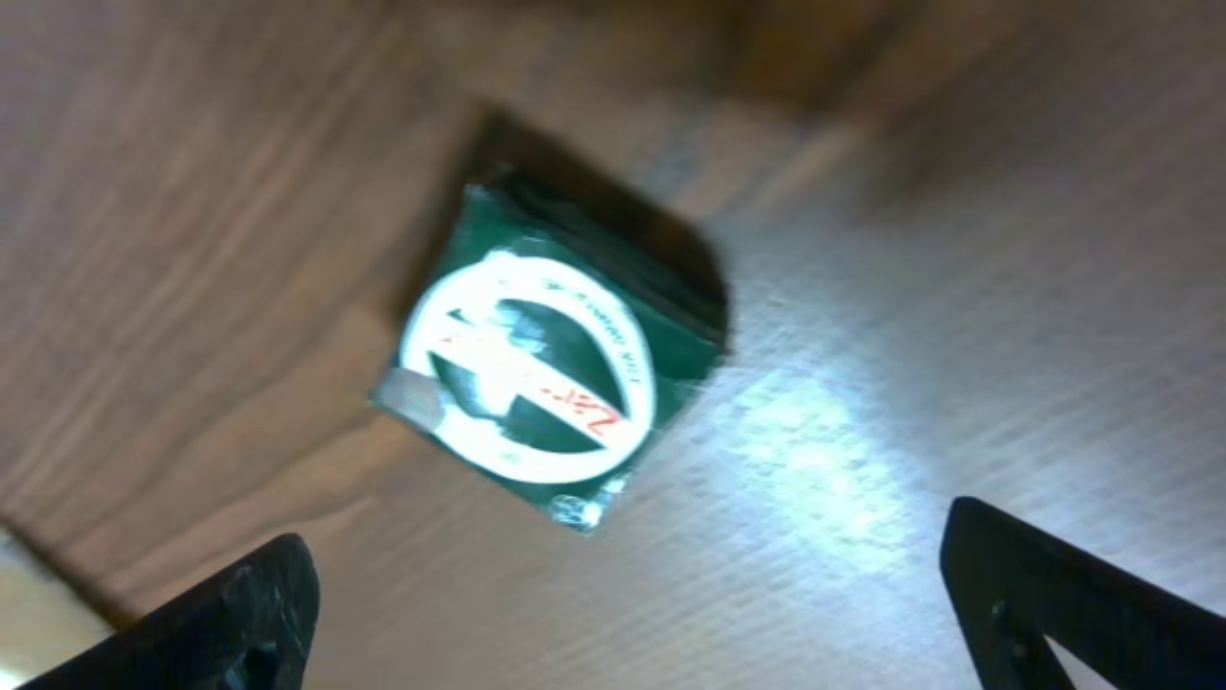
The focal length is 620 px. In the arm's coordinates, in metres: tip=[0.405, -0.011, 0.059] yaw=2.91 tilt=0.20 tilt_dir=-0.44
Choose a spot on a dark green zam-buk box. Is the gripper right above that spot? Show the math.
Dark green zam-buk box: at (560, 353)
Where the gripper would land: (648, 424)
Error right in the image ≈ -0.019 m
Error up in the image ≈ 0.015 m
Image right, in the arm's axes = (cos(yaw), sin(yaw)) = (cos(2.91), sin(2.91)) = (-0.973, 0.230)
Image up, in the arm's axes = (-sin(yaw), cos(yaw)) = (-0.230, -0.973)
Move = error right × image right + error up × image up = -0.019 × (-0.973, 0.230) + 0.015 × (-0.230, -0.973) = (0.015, -0.019) m
Target = tip + move = (0.405, -0.011) + (0.015, -0.019) = (0.420, -0.030) m
Length of the move = √(0.015² + (-0.019)²) = 0.024 m
Lined up (within 0.02 m)? 0.024 ≥ 0.02, so no
